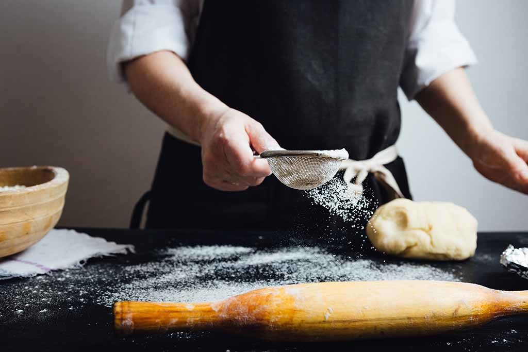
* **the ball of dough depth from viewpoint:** 1017 mm
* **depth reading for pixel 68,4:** 1514 mm
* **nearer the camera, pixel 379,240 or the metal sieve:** The metal sieve
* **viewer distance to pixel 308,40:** 1145 mm
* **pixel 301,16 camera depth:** 1144 mm
